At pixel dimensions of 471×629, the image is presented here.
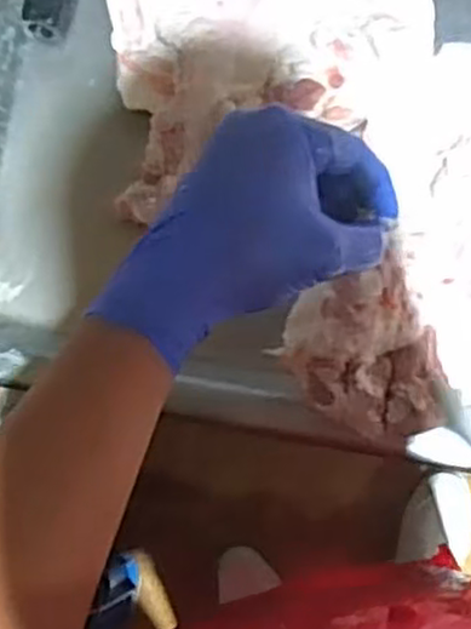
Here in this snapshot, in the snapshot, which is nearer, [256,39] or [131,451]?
[131,451]

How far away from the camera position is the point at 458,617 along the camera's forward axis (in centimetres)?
41.5

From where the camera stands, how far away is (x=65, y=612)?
350 mm

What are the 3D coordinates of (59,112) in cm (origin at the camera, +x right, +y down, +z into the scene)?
(-12.7, -14.5, 63.7)

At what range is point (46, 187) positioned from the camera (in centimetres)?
62.5

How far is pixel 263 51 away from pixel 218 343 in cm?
19.6

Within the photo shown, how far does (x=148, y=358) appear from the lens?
390 millimetres

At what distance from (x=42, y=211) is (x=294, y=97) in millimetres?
197

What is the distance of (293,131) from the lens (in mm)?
400

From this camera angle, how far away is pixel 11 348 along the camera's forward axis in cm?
58.0

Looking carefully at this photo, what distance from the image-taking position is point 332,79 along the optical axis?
0.561 metres

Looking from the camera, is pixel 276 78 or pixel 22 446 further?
pixel 276 78

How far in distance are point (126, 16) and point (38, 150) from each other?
0.370 feet

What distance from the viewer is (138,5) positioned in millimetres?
623

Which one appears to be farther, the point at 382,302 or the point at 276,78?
the point at 276,78

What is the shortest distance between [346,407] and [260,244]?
164 millimetres

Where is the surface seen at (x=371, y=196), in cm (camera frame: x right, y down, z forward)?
(6.8, -5.8, 43.7)

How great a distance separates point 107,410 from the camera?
37.5cm

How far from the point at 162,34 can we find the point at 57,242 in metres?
0.161

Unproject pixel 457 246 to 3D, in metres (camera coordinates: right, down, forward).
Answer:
(0.139, -0.042, 0.546)

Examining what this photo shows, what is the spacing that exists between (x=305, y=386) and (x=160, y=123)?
0.664 ft

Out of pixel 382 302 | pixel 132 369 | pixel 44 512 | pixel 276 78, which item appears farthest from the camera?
pixel 276 78

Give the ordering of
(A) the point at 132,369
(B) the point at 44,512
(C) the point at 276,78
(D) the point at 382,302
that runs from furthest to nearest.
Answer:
(C) the point at 276,78
(D) the point at 382,302
(A) the point at 132,369
(B) the point at 44,512
